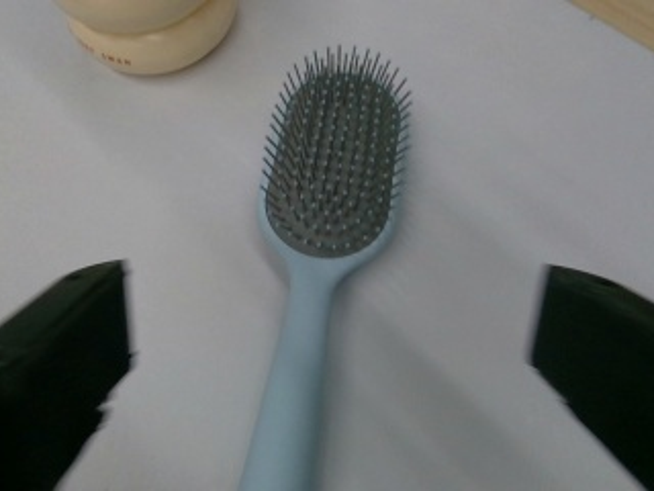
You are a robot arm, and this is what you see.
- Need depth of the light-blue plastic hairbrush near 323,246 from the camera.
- Around 8.4 inches.
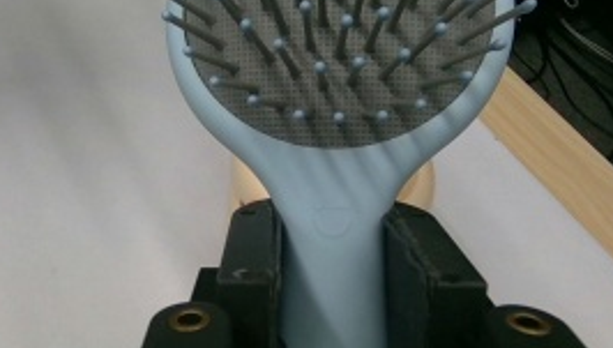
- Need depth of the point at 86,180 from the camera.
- Around 12.7 inches.
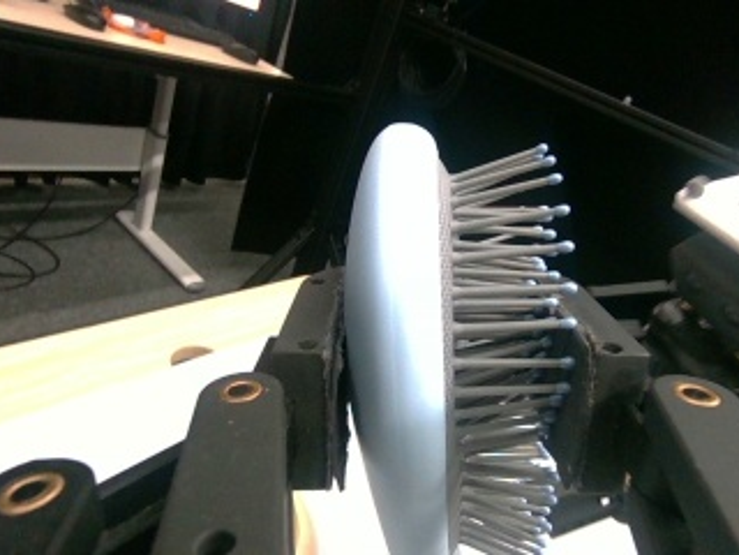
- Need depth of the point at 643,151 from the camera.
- Around 43.9 inches.
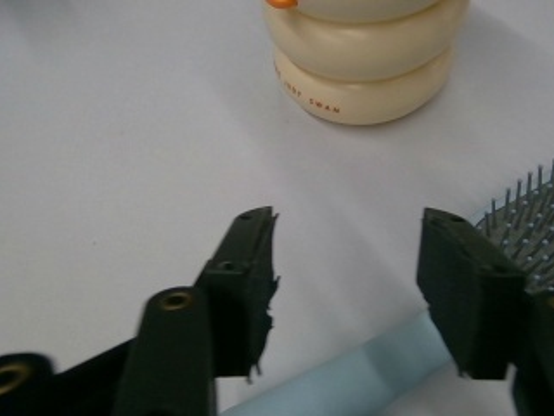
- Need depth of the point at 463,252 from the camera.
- Around 3.0 inches.
